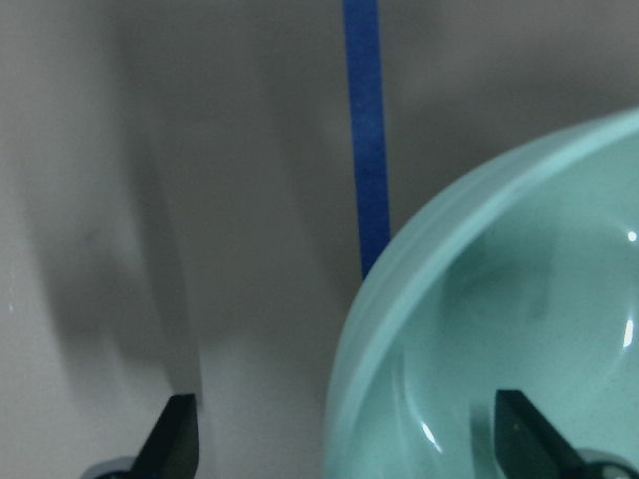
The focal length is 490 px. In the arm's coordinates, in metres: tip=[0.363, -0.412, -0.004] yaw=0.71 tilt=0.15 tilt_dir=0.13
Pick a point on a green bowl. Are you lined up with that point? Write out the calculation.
Green bowl: pixel (506, 286)
Spot straight below the gripper: (342, 403)
Offset right in the image ≈ 0.052 m
Offset up in the image ≈ 0.039 m
Image right, in the arm's axes = (cos(yaw), sin(yaw)) = (cos(0.71), sin(0.71)) = (0.758, 0.652)
Image up, in the arm's axes = (-sin(yaw), cos(yaw)) = (-0.652, 0.758)
Move = offset right × image right + offset up × image up = 0.052 × (0.758, 0.652) + 0.039 × (-0.652, 0.758) = (0.014, 0.063) m
Target = tip + move = (0.363, -0.412) + (0.014, 0.063) = (0.377, -0.349) m
Distance to move = √(0.014² + 0.063²) = 0.065 m
Lined up (within 0.02 m)? 0.065 ≥ 0.02, so no
